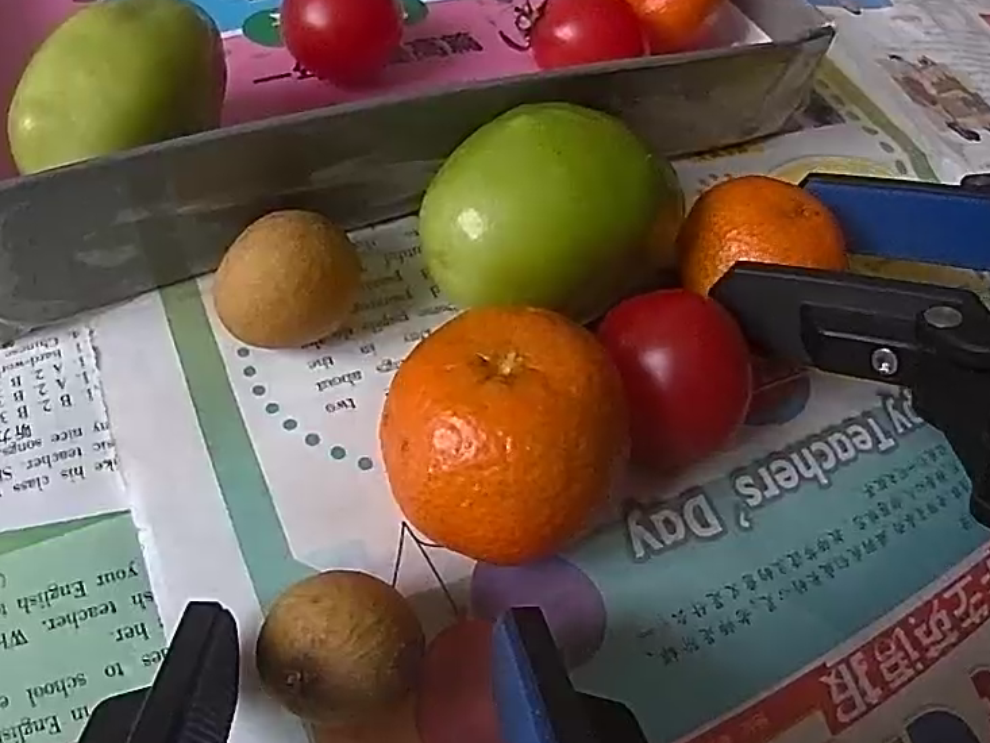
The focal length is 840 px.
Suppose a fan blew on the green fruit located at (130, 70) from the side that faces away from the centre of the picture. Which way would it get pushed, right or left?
Right.
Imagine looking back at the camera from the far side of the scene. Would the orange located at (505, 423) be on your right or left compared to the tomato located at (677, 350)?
Right.
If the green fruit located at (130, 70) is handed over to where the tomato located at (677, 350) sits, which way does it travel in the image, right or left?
Right.
